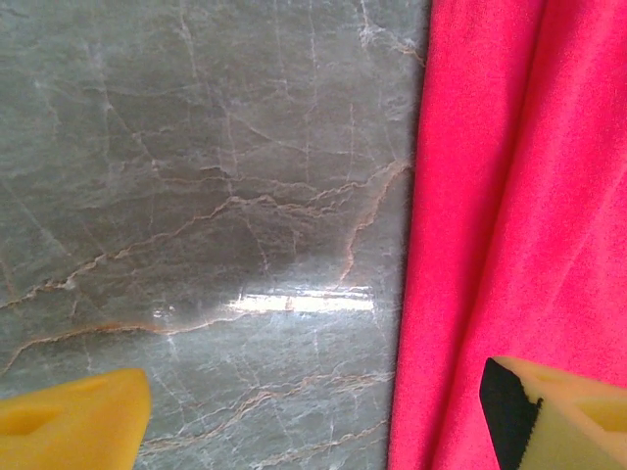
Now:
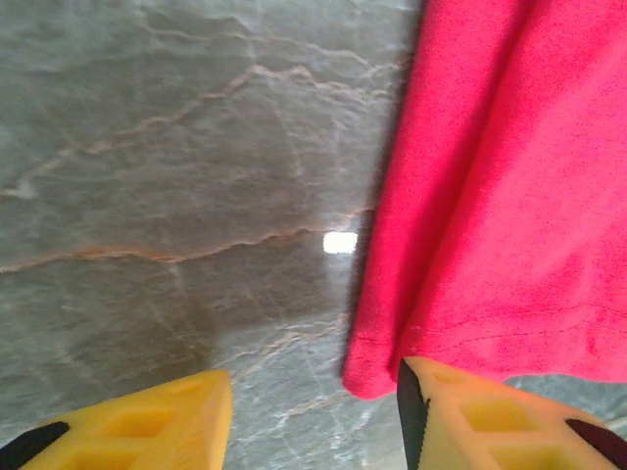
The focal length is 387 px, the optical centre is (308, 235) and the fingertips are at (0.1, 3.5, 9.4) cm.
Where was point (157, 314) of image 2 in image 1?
[155, 375]
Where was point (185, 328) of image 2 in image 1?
[177, 386]
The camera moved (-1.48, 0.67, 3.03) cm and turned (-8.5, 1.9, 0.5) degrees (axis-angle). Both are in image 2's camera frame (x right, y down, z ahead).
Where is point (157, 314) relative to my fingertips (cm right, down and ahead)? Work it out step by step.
Match in image 1: (155, 375)
Lens distortion: small
Corrected for the turn = (155, 375) rotated by (8.5, -1.9, -0.5) degrees = (148, 316)
Shift in x = 148 - 157 = -9 px, too small to triangulate
Depth ≈ 8.9 cm
Right of the camera = (x - centre x) * depth / focal length = (157 - 308) * 8.9 / 387 = -3.5 cm
Down from the camera = (y - centre y) * depth / focal length = (314 - 235) * 8.9 / 387 = 1.8 cm
From the fingertips = (right, down, depth) - fingertips = (-3.5, 1.8, 8.9) - (0.1, 3.5, 9.4) = (-3.6, -1.7, -0.5) cm
Would the fingertips close on that exact spot? maybe
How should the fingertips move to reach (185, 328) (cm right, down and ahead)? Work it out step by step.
Match in image 1: (177, 386)
Lens distortion: small, but the point shifts too little to triangulate reliably
Depth ≈ 9.4 cm
Right of the camera = (x - centre x) * depth / focal length = (185 - 308) * 9.4 / 387 = -3.0 cm
Down from the camera = (y - centre y) * depth / focal length = (328 - 235) * 9.4 / 387 = 2.3 cm
From the fingertips = (right, down, depth) - fingertips = (-3.0, 2.3, 9.4) - (0.1, 3.5, 9.4) = (-3.1, -1.2, 0.0) cm
Would the fingertips close on that exact spot? maybe
